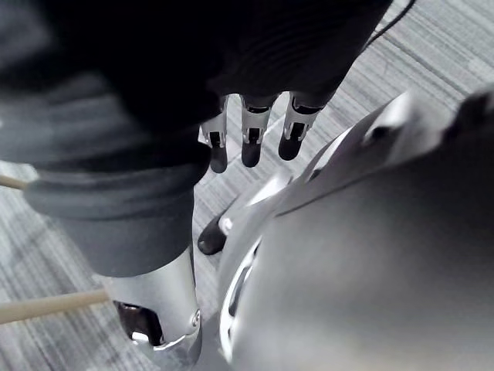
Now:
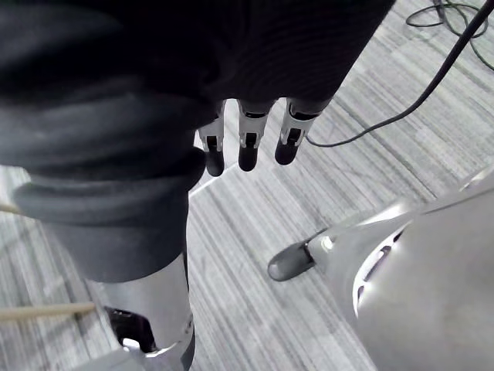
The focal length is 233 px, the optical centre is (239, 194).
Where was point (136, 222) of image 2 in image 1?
on the gripper
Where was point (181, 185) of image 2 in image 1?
on the gripper
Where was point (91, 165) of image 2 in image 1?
on the gripper
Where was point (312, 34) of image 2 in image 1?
on the gripper
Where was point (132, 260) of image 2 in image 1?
on the gripper
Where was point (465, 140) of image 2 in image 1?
out of view
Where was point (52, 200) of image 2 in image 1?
on the gripper
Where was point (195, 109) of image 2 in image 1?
on the gripper
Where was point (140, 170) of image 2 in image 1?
on the gripper
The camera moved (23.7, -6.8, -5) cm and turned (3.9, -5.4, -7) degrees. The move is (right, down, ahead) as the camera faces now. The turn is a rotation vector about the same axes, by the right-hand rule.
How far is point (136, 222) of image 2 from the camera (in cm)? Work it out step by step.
In image 1: it moves with the camera, so can't triangulate
Depth by eye ≈ 5.7 cm
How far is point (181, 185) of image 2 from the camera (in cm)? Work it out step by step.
In image 1: it moves with the camera, so can't triangulate
Depth by eye ≈ 6.2 cm
